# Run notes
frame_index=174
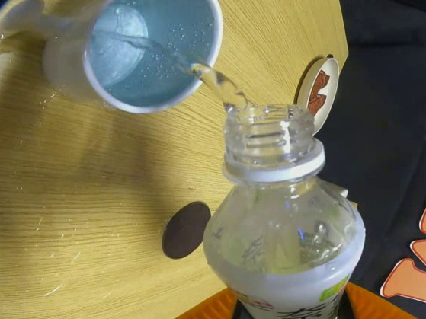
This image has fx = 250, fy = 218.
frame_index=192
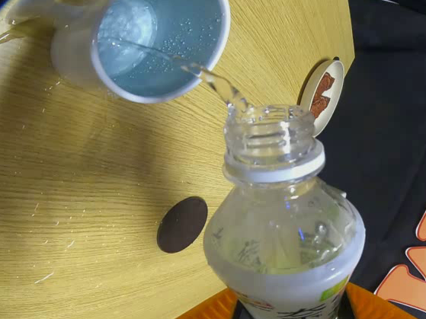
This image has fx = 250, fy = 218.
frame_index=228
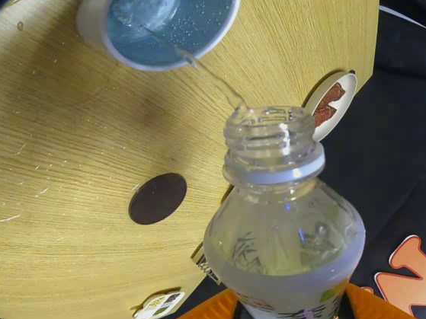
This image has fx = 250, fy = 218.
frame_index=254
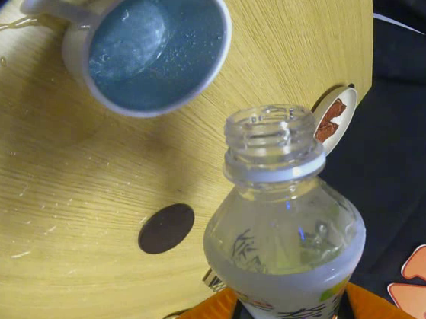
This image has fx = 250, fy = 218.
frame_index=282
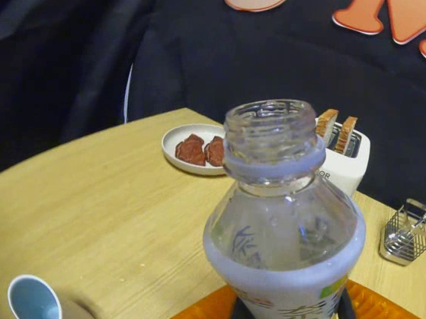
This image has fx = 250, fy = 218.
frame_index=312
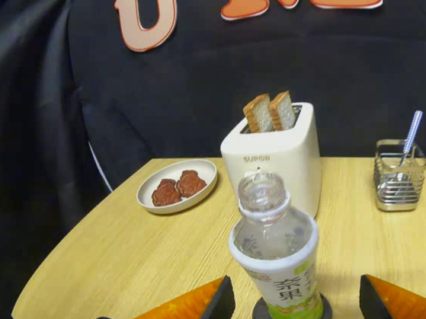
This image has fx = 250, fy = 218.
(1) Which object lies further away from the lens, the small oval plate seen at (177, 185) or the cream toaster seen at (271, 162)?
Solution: small oval plate
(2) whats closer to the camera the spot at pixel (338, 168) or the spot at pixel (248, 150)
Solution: spot at pixel (248, 150)
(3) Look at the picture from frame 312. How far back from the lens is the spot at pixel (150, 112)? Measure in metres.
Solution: 0.795
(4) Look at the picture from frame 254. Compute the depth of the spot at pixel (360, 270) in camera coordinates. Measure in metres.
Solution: 0.492
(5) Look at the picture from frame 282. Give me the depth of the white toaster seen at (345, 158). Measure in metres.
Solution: 0.305
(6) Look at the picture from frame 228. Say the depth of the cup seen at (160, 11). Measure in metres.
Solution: 0.172
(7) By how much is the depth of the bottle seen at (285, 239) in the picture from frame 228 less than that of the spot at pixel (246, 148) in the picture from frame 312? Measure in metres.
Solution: 0.243
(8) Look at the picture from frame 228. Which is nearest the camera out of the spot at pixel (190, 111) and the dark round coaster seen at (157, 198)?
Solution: spot at pixel (190, 111)
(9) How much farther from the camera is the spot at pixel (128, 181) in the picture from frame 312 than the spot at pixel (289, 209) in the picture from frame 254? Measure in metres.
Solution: 0.699
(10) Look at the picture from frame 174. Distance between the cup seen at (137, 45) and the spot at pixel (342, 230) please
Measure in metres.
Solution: 0.205
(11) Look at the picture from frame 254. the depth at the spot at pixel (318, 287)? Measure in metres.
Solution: 0.070
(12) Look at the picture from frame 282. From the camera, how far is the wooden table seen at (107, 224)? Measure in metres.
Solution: 0.374
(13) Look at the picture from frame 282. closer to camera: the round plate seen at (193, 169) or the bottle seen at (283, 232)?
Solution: bottle
